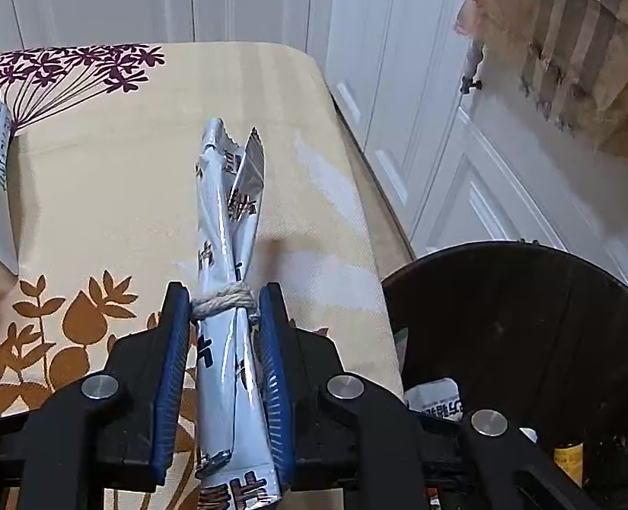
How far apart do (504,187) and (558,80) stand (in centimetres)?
22.9

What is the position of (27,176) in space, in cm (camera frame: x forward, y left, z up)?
(19.0, 13.4, 3.4)

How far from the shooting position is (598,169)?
1.408ft

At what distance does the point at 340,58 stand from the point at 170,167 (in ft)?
3.29

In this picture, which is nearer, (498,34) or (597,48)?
(597,48)

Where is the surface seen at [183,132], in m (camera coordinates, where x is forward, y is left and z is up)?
(0.220, 0.064, 0.060)

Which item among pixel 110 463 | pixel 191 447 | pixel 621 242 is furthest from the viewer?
pixel 621 242

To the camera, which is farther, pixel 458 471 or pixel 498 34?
pixel 498 34

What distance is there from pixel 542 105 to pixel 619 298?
0.23m

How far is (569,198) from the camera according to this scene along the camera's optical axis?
1.585 feet

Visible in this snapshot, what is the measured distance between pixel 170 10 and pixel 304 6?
0.34 m

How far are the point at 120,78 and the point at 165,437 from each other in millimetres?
239

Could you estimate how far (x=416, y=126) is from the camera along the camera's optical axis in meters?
0.81

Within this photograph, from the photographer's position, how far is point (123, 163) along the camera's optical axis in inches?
7.97

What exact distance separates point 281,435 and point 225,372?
0.04 meters

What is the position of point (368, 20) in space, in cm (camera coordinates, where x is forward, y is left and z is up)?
(89.0, -13.0, 48.0)

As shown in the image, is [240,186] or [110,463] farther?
[240,186]

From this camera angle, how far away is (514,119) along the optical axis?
1.805 ft

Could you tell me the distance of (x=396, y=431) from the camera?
75mm

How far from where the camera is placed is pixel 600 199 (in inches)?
17.16

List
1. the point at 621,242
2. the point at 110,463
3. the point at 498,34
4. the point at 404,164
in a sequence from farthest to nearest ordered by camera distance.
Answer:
1. the point at 404,164
2. the point at 498,34
3. the point at 621,242
4. the point at 110,463

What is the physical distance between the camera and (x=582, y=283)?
0.977 feet

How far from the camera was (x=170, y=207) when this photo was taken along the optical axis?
18.9cm
